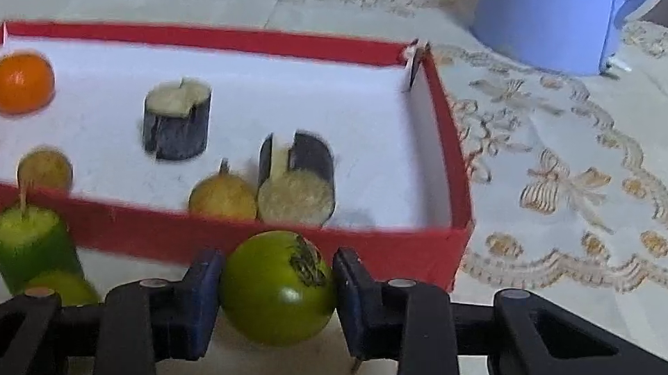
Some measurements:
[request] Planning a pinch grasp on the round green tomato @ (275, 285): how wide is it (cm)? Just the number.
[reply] 2.8
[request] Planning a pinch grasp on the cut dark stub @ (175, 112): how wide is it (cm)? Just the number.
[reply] 3.3
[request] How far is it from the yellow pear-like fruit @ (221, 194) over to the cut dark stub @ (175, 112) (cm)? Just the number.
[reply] 6.3
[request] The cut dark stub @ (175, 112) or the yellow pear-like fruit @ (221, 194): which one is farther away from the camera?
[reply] cut dark stub
